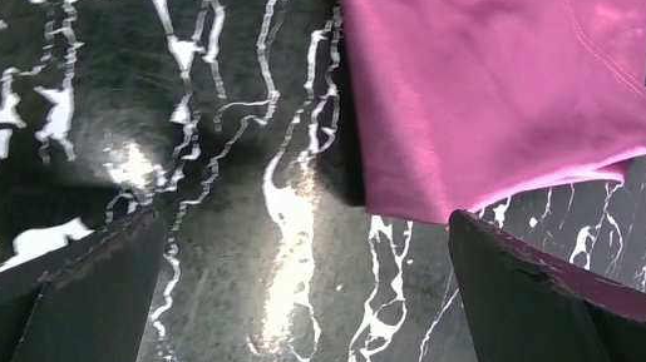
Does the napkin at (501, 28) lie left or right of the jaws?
right

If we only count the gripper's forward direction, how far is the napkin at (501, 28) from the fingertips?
10.4 cm

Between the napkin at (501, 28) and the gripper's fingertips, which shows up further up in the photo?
the napkin at (501, 28)

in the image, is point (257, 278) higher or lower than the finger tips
lower

